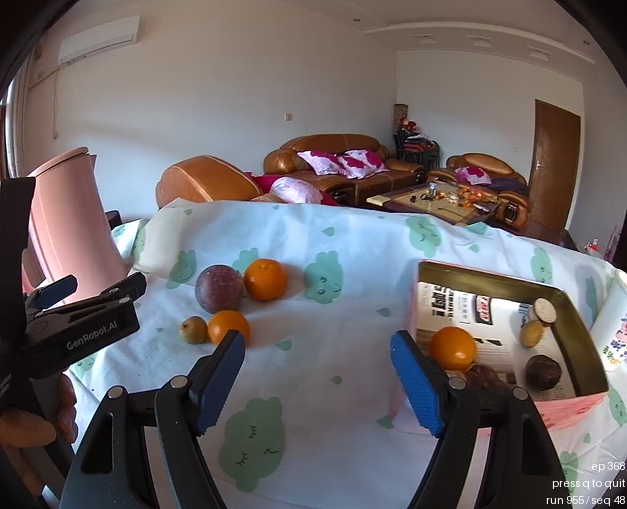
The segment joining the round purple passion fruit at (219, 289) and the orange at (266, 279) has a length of 0.049 meters.
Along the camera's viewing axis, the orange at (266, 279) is 0.236 meters out.
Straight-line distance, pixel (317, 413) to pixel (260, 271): 0.146 meters.
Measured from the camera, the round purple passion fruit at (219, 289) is 0.209 meters away.
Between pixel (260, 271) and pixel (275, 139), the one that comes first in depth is pixel (260, 271).
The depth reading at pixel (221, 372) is 0.081 meters.
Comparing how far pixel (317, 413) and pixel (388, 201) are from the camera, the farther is pixel (388, 201).
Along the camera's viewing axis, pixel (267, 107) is 2.201 meters out.
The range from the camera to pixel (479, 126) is 2.777 meters.
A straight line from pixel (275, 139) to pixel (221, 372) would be 2.860 meters long.
